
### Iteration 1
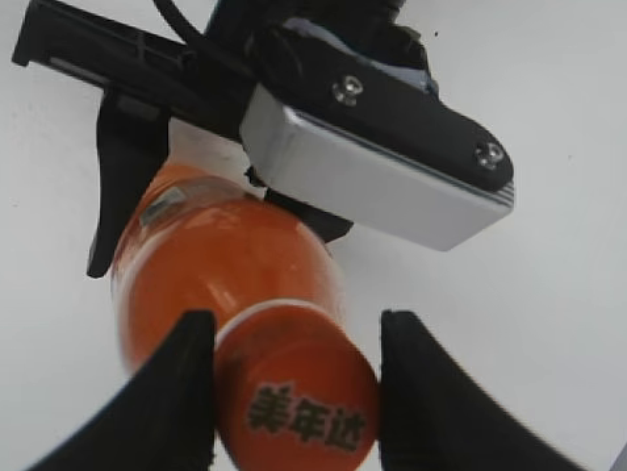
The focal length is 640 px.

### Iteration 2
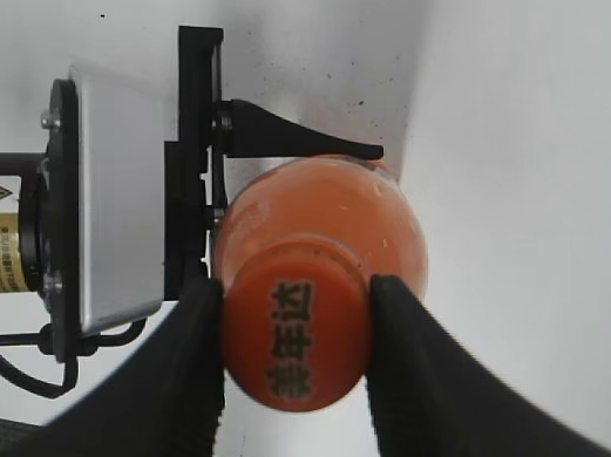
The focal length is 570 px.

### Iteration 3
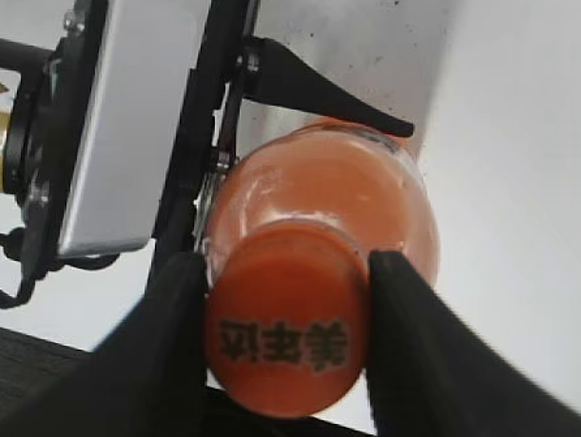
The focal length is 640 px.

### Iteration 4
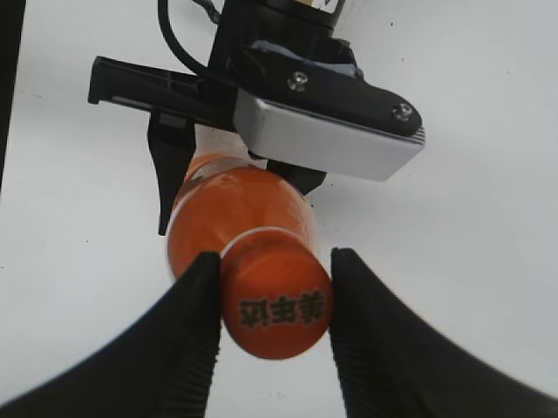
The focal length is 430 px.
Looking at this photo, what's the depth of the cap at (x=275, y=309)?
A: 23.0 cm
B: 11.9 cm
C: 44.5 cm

B

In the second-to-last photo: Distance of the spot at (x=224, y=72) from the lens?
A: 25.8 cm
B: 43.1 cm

A

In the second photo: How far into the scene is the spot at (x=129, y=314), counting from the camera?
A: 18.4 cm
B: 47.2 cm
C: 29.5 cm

A

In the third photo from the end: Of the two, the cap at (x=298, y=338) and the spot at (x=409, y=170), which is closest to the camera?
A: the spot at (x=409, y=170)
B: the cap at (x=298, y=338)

B

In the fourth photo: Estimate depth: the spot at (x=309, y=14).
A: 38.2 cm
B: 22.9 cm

B

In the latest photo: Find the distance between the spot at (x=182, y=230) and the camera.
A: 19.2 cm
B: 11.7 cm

A

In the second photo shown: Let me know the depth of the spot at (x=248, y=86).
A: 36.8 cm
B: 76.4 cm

A

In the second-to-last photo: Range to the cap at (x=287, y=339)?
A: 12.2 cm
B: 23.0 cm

A

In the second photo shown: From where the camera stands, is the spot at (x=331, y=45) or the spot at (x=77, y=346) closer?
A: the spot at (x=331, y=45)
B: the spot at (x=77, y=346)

B

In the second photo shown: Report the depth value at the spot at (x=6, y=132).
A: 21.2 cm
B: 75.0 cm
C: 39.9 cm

C

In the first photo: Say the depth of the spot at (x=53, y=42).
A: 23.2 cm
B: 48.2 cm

A

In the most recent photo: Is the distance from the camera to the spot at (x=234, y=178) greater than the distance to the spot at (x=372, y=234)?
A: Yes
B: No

B

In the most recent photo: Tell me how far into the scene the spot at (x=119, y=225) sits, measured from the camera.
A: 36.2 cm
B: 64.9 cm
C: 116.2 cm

A

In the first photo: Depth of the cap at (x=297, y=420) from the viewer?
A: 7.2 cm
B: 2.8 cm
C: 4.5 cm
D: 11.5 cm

D

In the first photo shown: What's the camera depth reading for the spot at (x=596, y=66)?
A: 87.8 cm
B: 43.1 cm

B

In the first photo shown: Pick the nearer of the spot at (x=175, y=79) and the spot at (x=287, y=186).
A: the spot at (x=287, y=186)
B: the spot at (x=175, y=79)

A

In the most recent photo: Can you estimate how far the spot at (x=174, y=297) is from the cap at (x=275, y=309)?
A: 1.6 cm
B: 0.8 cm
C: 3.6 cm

C

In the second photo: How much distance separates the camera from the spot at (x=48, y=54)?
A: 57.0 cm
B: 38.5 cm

B

